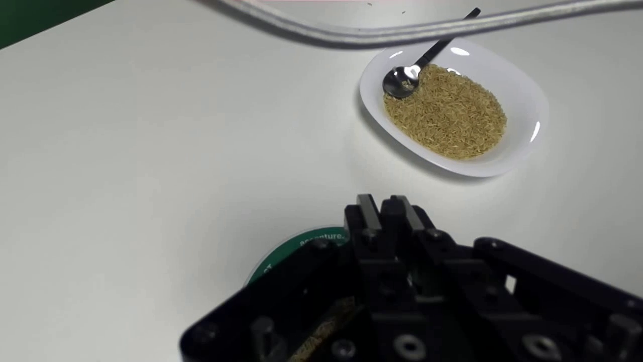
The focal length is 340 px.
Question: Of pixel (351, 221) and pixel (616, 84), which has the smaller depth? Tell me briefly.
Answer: Pixel (351, 221), by the look of it.

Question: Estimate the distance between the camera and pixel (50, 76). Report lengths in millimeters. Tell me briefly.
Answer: Maybe 413 mm.

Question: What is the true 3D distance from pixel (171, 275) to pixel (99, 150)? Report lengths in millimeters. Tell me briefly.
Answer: ~166 mm

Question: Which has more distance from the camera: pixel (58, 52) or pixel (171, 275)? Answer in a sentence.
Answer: I'd go with pixel (58, 52).

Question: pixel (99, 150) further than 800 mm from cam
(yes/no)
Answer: no

